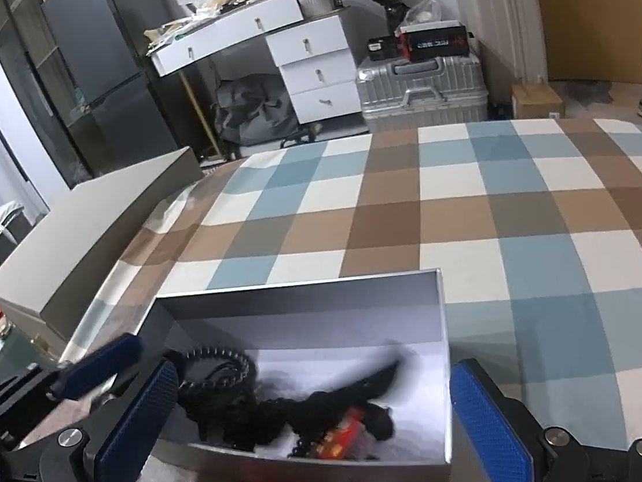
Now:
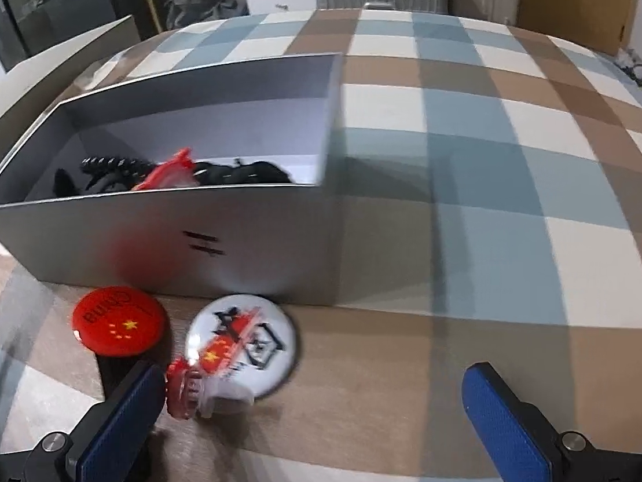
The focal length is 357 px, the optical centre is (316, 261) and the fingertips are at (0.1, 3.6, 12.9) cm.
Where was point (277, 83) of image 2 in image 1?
[380, 295]
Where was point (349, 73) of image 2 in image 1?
[426, 230]
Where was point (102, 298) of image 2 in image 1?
out of view
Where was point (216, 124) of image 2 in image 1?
[322, 326]
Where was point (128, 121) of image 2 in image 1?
[230, 318]
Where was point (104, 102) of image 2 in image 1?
[204, 301]
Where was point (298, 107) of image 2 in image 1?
[401, 313]
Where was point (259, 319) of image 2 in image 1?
out of view
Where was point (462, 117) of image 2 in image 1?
[538, 271]
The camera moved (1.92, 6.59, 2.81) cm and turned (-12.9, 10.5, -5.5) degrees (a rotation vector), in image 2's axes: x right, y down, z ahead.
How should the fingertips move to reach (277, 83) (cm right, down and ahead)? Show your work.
Match in image 1: (380, 295)
Lens distortion: too large to triangulate
Estimated depth ≈ 16.2 cm
Right of the camera ≈ -1.9 cm
Down from the camera ≈ -8.9 cm
From the fingertips = (right, down, depth) - fingertips = (-1.9, -8.9, 16.2) - (0.1, 3.6, 12.9) = (-2.0, -12.5, 3.3) cm
Between the fingers? no
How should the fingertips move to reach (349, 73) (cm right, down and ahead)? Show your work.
Match in image 1: (426, 230)
Lens distortion: too large to triangulate
Estimated depth ≈ 26.3 cm
Right of the camera ≈ 2.7 cm
Down from the camera ≈ -15.3 cm
From the fingertips = (right, down, depth) - fingertips = (2.7, -15.3, 26.3) - (0.1, 3.6, 12.9) = (2.6, -18.9, 13.4) cm
Between the fingers? no
